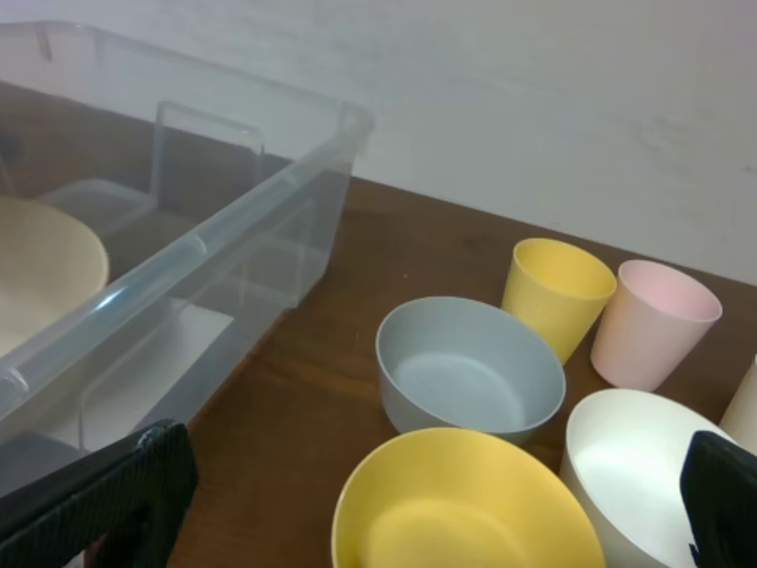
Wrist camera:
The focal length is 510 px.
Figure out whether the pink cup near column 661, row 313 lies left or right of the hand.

Right

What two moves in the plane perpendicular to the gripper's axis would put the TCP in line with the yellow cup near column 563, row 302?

Right: 86 mm and down: 81 mm

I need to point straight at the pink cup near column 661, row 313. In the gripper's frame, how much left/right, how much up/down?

Right: 153 mm and down: 90 mm

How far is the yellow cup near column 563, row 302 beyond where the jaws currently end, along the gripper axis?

230 mm

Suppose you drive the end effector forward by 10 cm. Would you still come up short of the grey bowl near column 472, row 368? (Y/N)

Y

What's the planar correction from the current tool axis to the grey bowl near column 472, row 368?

Right: 28 mm and down: 138 mm

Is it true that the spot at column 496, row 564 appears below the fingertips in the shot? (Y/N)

Y

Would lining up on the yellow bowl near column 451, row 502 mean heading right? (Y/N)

Y

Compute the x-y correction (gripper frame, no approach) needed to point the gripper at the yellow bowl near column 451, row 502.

Right: 10 mm and down: 147 mm

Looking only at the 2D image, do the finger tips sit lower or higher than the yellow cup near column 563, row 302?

Lower

